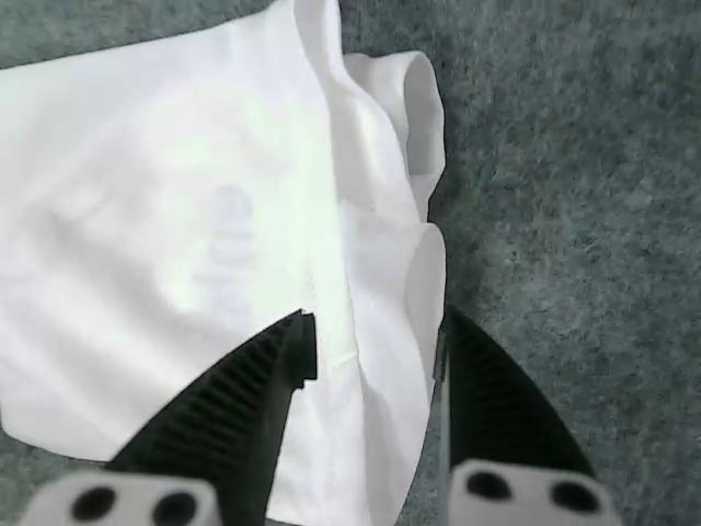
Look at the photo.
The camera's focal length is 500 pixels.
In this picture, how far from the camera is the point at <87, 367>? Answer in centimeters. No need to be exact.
21cm
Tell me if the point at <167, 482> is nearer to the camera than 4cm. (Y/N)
N
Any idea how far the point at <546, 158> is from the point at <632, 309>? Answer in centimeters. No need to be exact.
7cm
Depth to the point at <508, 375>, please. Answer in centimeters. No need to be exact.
11cm
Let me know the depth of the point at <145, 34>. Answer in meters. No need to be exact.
0.18m
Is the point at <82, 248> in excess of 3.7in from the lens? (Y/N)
Y
